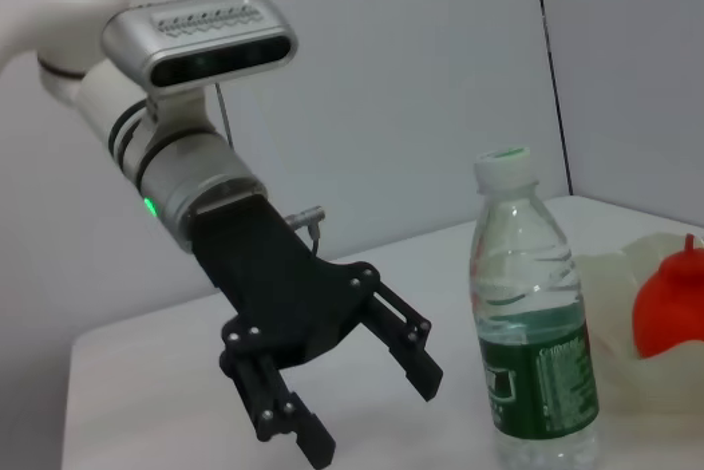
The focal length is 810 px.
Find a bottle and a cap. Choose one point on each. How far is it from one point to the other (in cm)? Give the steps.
Bottle: at (525, 285), depth ≈ 41.4 cm
Cap: at (505, 169), depth ≈ 41.3 cm
Difference in the image plane ≈ 6.0 cm
Depth difference = 41.4 − 41.3 = 0.1 cm
Total distance = √(difference in the image plane² + depth difference²) = √(6.0² + 0.1²) = 6.0 cm
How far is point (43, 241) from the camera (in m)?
0.83
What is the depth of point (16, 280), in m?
0.82
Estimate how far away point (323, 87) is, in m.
0.92
